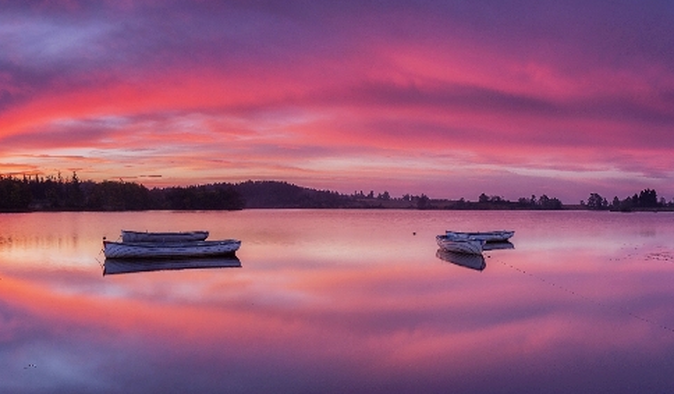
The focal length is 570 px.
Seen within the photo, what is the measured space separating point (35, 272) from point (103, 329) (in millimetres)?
14753

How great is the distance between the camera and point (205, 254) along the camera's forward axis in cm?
3493

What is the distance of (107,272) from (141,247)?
4.51 meters

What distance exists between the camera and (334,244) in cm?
4907

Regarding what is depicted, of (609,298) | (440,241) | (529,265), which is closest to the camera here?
(609,298)

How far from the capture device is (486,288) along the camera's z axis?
2446 cm

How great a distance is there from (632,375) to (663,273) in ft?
70.2

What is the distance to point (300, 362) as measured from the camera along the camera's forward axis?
12.5 m

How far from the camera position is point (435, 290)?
23720 millimetres

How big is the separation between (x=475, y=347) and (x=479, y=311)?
5.14m

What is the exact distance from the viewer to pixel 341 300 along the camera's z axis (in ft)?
68.7

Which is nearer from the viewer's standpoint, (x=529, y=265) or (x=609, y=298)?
(x=609, y=298)

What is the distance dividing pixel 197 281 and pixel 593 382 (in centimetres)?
1775

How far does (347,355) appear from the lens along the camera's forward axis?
13.1m

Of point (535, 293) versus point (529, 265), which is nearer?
point (535, 293)

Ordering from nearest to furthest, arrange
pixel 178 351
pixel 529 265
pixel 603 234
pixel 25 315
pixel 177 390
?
pixel 177 390 → pixel 178 351 → pixel 25 315 → pixel 529 265 → pixel 603 234

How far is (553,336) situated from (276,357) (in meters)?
7.84

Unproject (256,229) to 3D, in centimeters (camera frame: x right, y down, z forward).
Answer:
(-1050, 424, 7376)

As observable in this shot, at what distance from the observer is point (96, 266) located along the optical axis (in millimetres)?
30765

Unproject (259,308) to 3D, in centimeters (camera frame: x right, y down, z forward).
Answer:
(-261, 377, 1897)

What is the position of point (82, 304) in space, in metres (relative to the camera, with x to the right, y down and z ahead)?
(-8.94, 3.78, 19.49)

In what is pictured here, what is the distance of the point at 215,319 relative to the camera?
17057 millimetres
